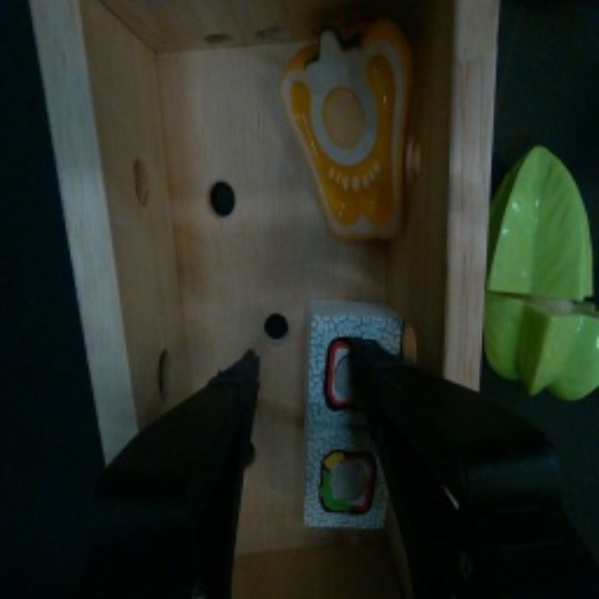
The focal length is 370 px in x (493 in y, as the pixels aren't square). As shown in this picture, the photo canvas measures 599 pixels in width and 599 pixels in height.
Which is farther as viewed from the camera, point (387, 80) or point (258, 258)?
point (258, 258)

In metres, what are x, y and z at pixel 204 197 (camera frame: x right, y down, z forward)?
(-0.036, -0.032, 0.150)

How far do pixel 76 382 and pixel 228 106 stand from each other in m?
0.118

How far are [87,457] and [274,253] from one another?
0.120 m

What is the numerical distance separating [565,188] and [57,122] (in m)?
0.167

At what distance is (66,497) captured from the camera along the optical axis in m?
0.182

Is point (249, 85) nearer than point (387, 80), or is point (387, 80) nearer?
point (387, 80)

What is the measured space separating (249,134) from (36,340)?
0.119 m

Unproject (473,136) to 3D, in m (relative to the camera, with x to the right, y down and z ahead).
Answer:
(0.046, -0.032, 0.093)

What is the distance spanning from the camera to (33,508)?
0.597ft

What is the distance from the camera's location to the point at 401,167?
0.398ft

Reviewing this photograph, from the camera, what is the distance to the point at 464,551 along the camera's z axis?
7.3 centimetres

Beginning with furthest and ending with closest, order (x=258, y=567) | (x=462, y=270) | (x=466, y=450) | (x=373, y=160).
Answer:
1. (x=258, y=567)
2. (x=373, y=160)
3. (x=462, y=270)
4. (x=466, y=450)

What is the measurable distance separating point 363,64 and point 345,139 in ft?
0.059

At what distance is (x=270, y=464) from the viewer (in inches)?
7.03

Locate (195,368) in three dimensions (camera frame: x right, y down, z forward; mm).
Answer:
(-44, 22, 165)

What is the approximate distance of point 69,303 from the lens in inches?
6.32

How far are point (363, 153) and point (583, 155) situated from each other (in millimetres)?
110

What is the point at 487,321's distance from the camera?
0.147 meters

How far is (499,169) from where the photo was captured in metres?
0.157

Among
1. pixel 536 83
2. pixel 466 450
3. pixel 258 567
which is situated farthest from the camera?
pixel 258 567

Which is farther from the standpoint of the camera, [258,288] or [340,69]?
[258,288]

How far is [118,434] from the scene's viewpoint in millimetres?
112
